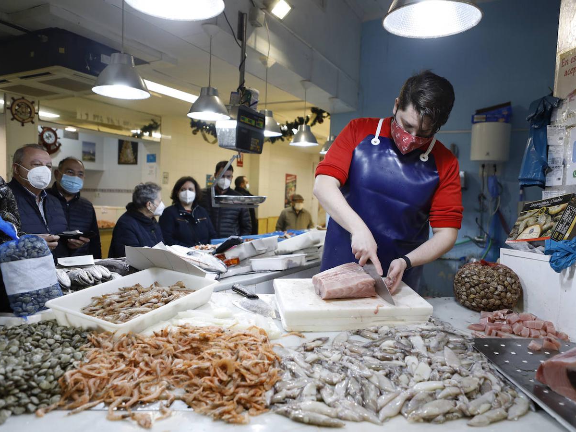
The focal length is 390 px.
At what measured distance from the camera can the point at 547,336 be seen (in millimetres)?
1766

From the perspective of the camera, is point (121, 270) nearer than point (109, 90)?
Yes

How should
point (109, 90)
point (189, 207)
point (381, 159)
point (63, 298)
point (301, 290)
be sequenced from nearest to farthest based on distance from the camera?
point (63, 298) < point (301, 290) < point (381, 159) < point (109, 90) < point (189, 207)

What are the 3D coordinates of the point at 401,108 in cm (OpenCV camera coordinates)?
(64, -61, 217)

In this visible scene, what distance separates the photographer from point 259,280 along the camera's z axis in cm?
315

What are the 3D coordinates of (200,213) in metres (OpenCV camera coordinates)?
(-1.17, -0.04, 5.25)

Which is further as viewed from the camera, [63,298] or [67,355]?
[63,298]

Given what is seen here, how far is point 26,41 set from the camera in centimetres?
457

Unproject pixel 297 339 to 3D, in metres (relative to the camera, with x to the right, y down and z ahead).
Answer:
(0.04, 0.53, 1.67)

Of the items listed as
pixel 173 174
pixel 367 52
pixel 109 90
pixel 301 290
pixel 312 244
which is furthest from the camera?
pixel 173 174

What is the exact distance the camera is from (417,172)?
7.62ft

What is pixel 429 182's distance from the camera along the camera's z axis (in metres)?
2.31

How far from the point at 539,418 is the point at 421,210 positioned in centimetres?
139

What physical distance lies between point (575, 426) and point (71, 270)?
2.25 meters

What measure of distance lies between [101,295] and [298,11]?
4502mm

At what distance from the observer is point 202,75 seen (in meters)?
5.93

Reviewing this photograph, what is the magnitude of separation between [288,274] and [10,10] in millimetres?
4077

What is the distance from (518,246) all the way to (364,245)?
117 cm

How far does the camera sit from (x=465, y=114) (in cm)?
580

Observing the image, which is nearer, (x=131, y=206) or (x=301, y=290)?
(x=301, y=290)

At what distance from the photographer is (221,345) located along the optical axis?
1406mm

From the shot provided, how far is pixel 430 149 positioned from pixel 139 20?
10.5 feet

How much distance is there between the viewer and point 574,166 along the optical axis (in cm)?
241
